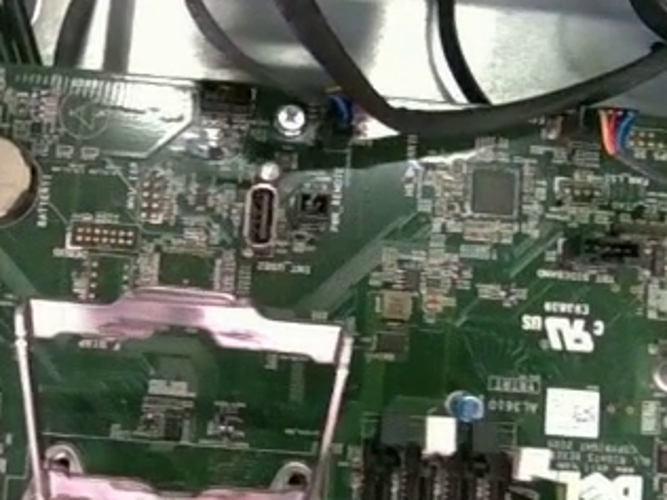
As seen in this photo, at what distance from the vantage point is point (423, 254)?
21.0cm

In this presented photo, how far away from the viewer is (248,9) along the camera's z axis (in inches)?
8.93

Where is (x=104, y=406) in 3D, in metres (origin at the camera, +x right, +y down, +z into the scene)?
(-0.054, 0.037, 0.193)

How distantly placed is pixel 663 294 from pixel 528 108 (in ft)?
0.189

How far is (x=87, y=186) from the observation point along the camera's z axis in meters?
0.200

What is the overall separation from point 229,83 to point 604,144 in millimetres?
96

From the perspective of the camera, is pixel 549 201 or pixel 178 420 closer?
pixel 178 420

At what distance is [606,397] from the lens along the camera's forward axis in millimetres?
212

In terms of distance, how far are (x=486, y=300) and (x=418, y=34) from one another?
7.5cm

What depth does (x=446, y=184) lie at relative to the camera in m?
0.214

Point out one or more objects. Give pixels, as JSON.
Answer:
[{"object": "raised cpu cover", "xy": [180, 323]}]

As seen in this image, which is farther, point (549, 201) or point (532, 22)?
point (532, 22)

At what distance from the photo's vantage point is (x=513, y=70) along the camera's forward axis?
234mm

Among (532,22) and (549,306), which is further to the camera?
(532,22)

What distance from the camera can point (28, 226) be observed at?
196mm

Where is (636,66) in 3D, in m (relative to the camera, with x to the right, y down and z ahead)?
(0.071, -0.043, 0.210)

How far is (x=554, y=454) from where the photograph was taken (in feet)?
0.681

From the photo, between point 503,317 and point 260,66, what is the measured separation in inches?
3.55
